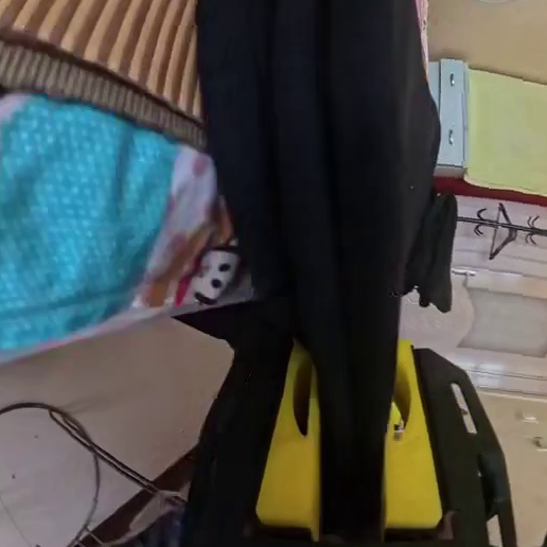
The spot at (299, 442) closer than 100 millimeters to the lens?
yes
Is the spot at (309, 447) at less than 50 millimeters from the camera?
no
The spot at (510, 117): more than 2800 millimeters from the lens or not?
no
How far does the camera sit from the spot at (415, 511) in mm? A rough figure will do.
46 millimeters
Answer this for the image: the spot at (460, 101) closer to the camera than the spot at (272, 453)?
no
How far is the spot at (539, 177) from where the picture was taken in mm? A rough figure will do.
1395 millimeters
